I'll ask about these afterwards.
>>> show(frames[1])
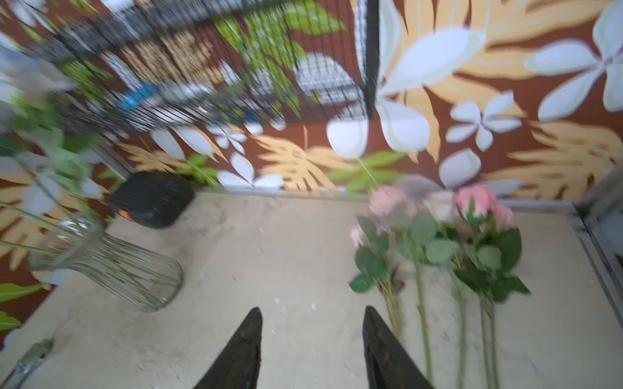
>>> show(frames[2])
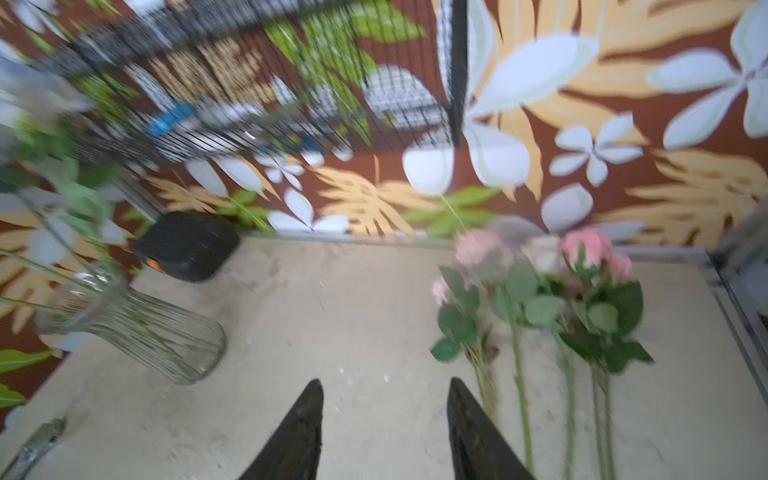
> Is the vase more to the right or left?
left
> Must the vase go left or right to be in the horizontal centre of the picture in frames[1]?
right
